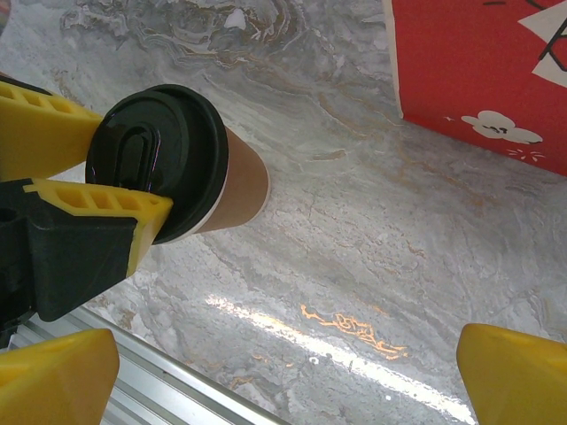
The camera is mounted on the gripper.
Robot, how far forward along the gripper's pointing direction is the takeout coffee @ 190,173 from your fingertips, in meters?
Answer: 0.09 m from the fingertips.
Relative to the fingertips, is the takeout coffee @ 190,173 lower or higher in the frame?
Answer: The takeout coffee @ 190,173 is higher in the frame.
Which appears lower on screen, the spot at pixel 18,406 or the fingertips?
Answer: The spot at pixel 18,406 is lower in the image.
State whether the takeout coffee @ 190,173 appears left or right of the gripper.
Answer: That's left.
